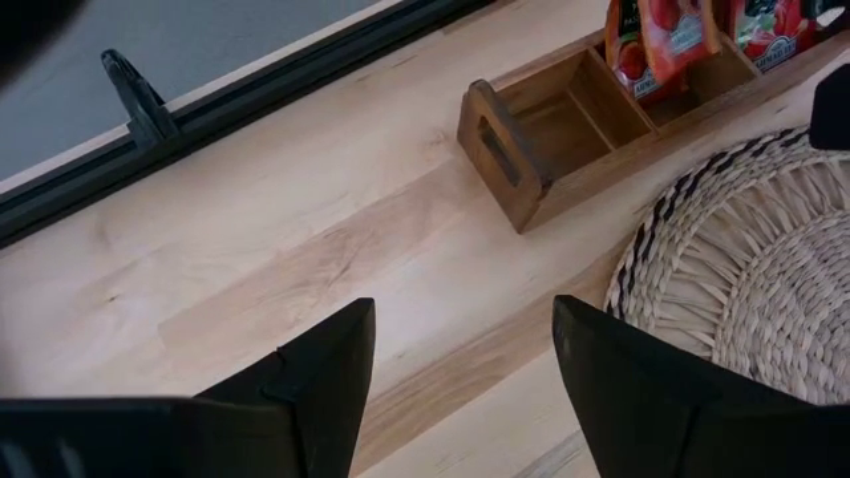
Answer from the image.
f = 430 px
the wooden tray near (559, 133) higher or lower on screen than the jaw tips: higher
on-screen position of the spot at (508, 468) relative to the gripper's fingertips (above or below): below
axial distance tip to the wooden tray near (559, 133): 18.9 centimeters
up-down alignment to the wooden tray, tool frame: 2.7 centimeters up
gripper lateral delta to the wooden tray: 7.5 centimeters right
